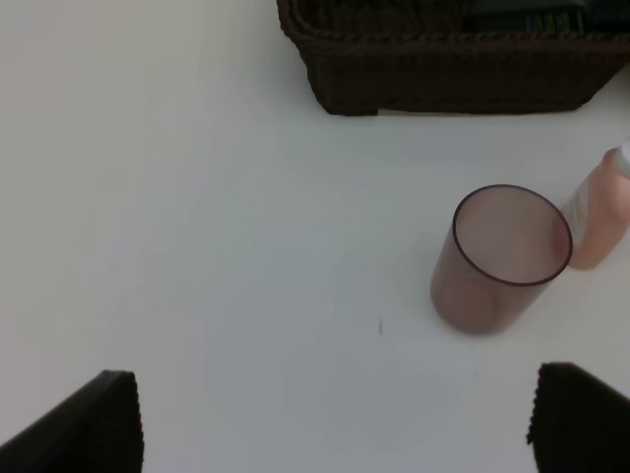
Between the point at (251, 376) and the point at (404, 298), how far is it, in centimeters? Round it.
13 centimeters
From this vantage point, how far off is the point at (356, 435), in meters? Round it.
0.39 meters
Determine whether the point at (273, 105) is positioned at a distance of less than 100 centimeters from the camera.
yes
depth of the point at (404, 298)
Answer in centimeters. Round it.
45 centimeters
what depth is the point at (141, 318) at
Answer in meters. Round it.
0.44 meters
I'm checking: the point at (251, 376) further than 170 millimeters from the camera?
yes
